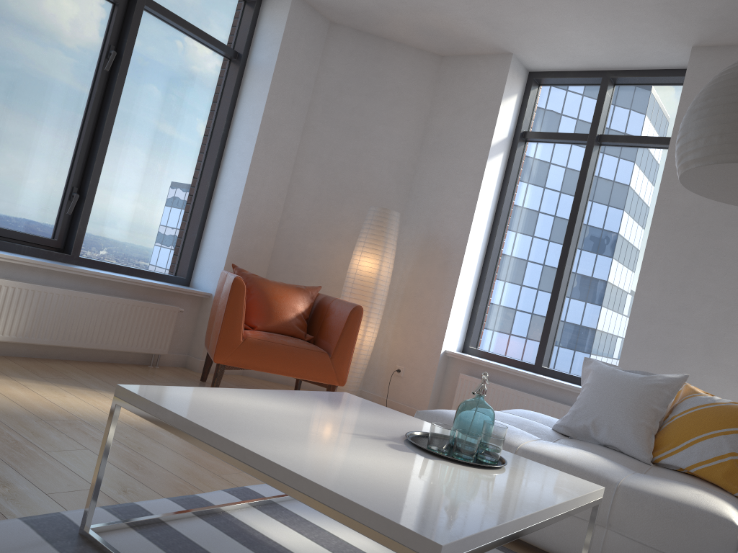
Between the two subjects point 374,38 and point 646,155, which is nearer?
point 646,155

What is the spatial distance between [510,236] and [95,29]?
343 centimetres

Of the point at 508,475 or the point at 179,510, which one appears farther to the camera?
the point at 179,510

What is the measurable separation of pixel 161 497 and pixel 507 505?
4.23 feet

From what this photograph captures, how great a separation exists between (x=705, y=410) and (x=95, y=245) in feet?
12.8

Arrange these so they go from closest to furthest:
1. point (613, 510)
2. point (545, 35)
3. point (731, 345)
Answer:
point (613, 510), point (731, 345), point (545, 35)

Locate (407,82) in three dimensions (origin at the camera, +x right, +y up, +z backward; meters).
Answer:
(0.32, 1.64, -5.38)

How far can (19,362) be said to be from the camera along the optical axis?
147 inches

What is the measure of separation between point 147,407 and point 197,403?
15 centimetres

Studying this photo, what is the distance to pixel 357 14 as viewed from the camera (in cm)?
503

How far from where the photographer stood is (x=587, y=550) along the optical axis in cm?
203

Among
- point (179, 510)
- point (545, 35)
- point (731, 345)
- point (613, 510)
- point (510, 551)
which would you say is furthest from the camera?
point (545, 35)

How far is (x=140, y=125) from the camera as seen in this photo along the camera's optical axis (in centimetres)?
462

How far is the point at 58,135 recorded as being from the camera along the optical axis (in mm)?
4168

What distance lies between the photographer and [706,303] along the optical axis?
3962 millimetres

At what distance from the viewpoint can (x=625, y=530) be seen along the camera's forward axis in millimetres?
2335

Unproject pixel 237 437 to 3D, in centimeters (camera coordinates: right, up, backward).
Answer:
(-32, -40, -157)

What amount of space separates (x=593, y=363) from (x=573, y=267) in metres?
1.72

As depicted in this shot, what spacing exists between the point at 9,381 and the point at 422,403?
9.41 ft

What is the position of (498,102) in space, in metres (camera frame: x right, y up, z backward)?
(1.02, 1.37, -5.05)

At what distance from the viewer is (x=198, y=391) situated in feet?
6.55

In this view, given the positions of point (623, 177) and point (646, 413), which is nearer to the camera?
point (646, 413)

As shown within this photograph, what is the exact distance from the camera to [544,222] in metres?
5.15
